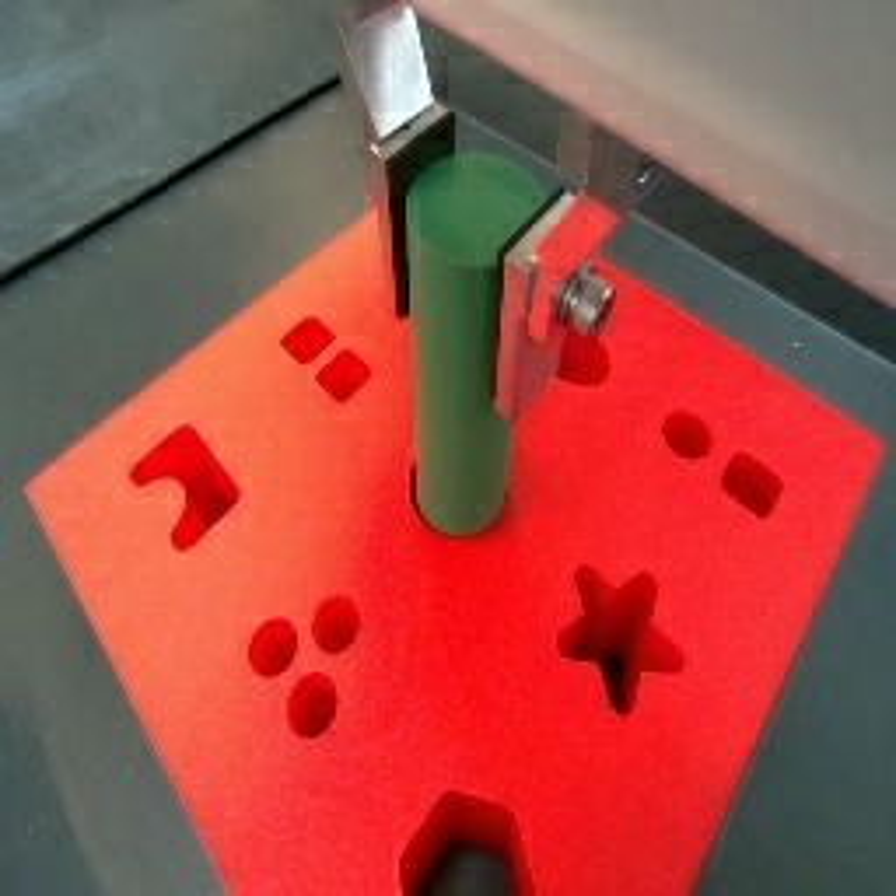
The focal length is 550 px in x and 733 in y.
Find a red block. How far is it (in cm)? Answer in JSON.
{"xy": [334, 687], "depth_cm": 16.4}
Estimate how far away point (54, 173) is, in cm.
35.1
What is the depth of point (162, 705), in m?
0.162
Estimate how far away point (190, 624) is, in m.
0.174
